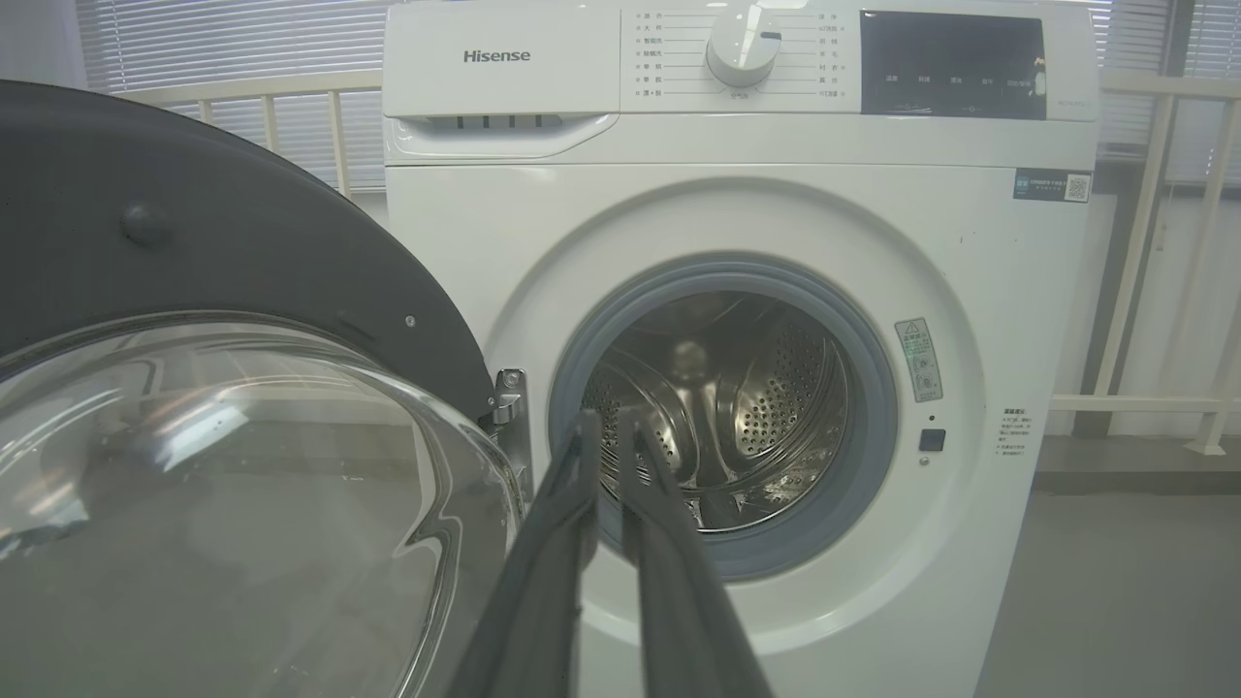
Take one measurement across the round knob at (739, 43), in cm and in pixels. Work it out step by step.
Physical size: about 5.1 cm
Opposite edges: (711, 33), (775, 57)
Size in pixels = sqrt((775 - 711)^2 + (57 - 33)^2) = 68 px
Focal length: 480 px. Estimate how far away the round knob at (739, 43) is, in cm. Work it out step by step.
Distance = focal length * physical size / size in pixels = 480 * 5.1 / 68 = 36.0 cm
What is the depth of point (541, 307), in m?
0.417
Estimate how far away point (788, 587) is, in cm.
48.1
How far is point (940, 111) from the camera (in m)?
0.373
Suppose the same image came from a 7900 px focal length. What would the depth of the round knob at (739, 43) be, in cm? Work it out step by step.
Distance = focal length * physical size / size in pixels = 7900 * 5.1 / 68 = 592.5 cm
